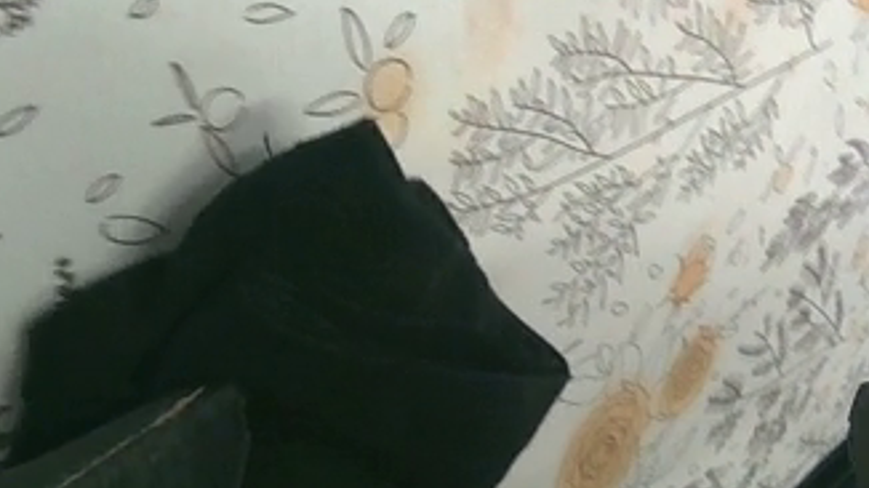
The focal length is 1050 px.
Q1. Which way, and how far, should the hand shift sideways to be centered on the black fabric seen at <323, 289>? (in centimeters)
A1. Probably 3.4 centimeters to the left.

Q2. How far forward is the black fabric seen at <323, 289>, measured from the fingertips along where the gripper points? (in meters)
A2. Roughly 0.018 meters.

